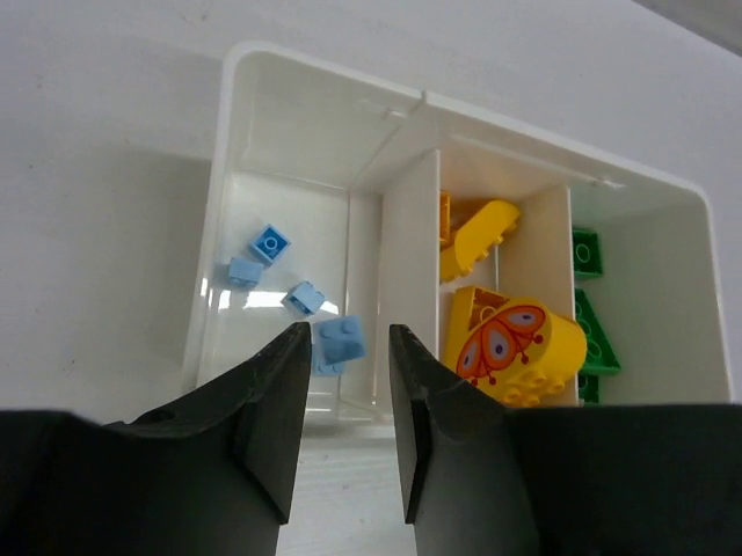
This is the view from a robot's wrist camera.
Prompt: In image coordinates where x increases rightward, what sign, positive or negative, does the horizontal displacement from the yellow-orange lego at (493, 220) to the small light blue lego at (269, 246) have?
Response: Negative.

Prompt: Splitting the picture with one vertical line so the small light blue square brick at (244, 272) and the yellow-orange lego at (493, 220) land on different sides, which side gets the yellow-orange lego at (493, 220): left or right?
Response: Right.

